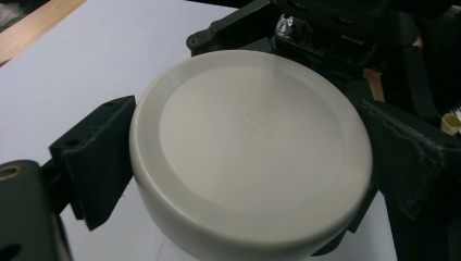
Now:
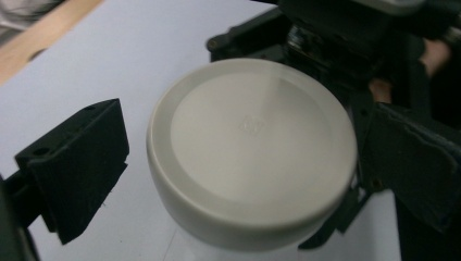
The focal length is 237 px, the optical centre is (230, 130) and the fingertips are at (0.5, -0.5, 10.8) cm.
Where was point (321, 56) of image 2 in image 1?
[312, 45]
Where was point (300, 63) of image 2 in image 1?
[290, 56]
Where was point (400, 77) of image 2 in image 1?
[393, 64]
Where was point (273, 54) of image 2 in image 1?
[261, 48]
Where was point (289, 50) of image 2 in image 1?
[278, 42]
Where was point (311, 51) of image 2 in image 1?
[301, 41]
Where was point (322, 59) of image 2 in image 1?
[314, 48]
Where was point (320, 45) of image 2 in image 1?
[310, 34]
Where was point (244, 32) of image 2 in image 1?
[227, 25]
